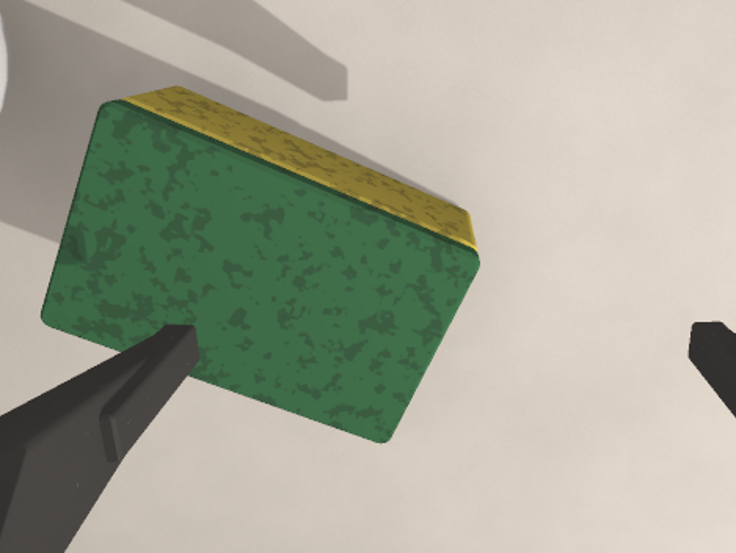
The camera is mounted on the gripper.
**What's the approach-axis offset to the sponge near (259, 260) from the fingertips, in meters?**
0.018 m

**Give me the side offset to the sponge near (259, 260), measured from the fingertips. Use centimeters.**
Left by 4.4 cm

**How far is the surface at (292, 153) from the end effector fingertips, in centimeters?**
6.3 cm

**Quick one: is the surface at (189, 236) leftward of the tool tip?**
Yes

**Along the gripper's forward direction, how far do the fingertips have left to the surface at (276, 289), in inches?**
0.7 in

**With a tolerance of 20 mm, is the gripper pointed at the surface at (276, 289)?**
No

